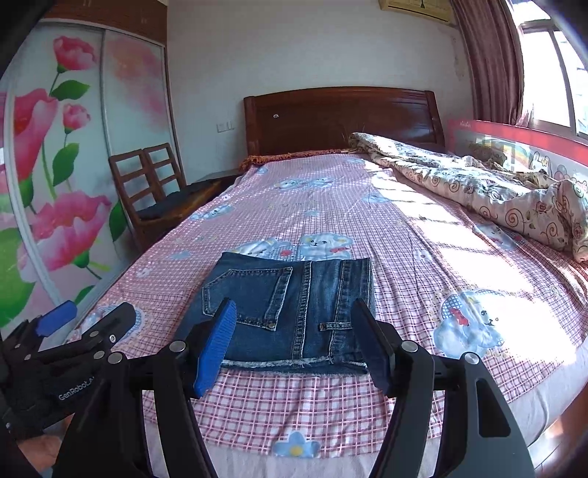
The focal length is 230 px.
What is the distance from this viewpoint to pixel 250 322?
0.931 ft

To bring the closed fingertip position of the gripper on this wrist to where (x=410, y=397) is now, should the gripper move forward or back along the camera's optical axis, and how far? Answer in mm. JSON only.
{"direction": "back", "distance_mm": 79}

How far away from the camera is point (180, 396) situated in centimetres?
5.2

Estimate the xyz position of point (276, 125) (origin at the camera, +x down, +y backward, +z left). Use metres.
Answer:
(-1.024, -1.744, 0.147)

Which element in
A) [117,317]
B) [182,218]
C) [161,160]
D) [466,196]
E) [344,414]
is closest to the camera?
[117,317]

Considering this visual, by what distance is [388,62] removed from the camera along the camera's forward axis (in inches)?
56.45

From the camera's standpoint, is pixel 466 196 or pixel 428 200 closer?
pixel 466 196

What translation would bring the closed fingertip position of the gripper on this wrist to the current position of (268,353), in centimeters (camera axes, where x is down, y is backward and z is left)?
(8.8, -11.1, 3.1)

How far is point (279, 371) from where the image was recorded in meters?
0.239

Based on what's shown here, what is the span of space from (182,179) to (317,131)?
47.30 inches

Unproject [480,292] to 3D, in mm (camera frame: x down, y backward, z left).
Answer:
(81, -291, -326)

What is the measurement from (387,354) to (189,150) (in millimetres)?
2370

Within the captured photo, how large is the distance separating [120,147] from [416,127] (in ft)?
8.035

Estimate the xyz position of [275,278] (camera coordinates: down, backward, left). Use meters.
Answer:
(0.051, -0.358, 0.030)

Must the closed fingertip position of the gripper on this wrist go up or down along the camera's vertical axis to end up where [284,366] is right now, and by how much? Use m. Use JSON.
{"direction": "down", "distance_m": 0.102}

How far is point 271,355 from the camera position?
0.238 meters

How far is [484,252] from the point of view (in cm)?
38.4

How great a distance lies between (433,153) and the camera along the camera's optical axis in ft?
3.936

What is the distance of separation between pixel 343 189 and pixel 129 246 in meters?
1.490

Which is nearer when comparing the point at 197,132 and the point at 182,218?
the point at 182,218

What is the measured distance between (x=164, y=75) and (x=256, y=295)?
2434mm

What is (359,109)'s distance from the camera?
1.644m

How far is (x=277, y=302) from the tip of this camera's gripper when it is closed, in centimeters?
19.3

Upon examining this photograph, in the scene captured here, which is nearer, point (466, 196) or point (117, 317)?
point (117, 317)

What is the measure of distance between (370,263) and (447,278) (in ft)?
0.526

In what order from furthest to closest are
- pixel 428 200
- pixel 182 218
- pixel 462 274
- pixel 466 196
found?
1. pixel 182 218
2. pixel 428 200
3. pixel 466 196
4. pixel 462 274

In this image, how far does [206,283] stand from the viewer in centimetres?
36.2
